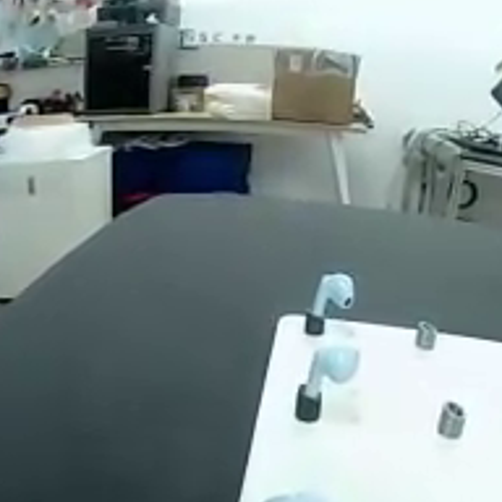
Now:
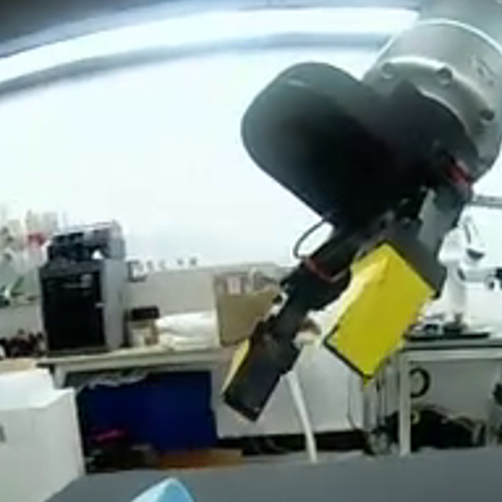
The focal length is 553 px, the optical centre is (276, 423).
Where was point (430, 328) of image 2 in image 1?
[491, 143]
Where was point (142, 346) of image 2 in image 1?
[187, 111]
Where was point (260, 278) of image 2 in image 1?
[323, 60]
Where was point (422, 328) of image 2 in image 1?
[483, 141]
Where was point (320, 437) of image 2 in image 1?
hidden
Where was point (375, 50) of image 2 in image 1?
out of view
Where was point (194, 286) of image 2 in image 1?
[250, 60]
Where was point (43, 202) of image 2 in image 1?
out of view
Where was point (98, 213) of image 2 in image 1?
out of view
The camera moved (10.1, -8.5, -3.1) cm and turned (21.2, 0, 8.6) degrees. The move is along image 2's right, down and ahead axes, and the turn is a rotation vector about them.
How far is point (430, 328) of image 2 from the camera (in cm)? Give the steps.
In image 1: (491, 143)
Lens distortion: too large to triangulate
Depth by eye ≈ 235.4 cm
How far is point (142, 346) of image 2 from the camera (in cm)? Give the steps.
In image 1: (187, 111)
Lens distortion: too large to triangulate
Depth by eye ≈ 265.0 cm
